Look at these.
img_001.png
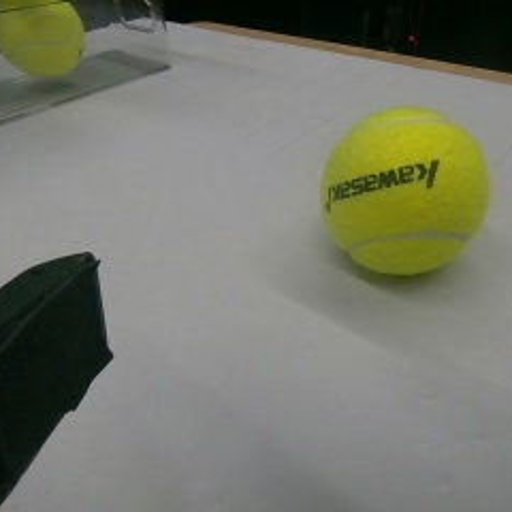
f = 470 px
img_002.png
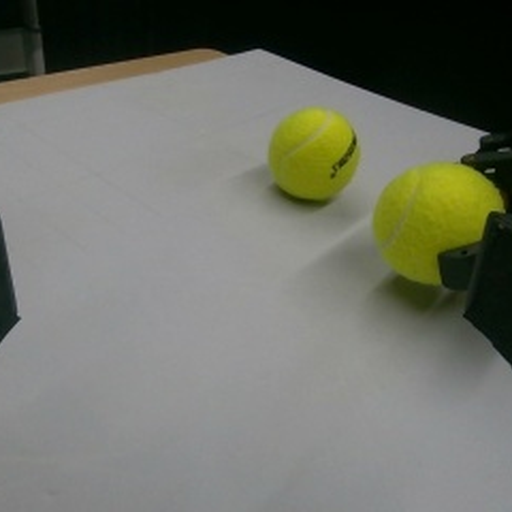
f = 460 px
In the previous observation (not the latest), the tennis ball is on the right.
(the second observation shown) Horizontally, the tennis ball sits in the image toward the right.
